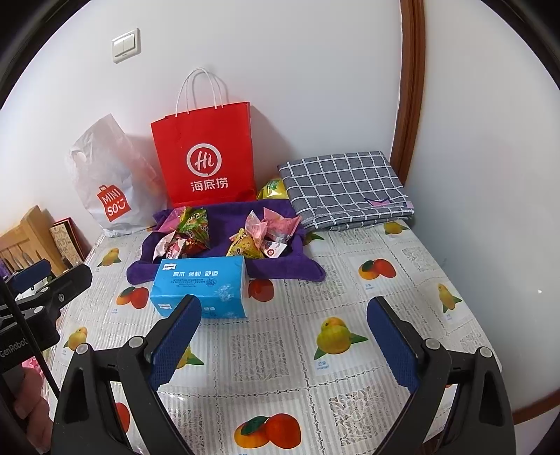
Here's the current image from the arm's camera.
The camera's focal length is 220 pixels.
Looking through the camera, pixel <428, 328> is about 282 mm away.
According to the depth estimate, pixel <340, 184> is 557 mm from the camera.
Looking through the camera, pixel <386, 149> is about 614 mm away.
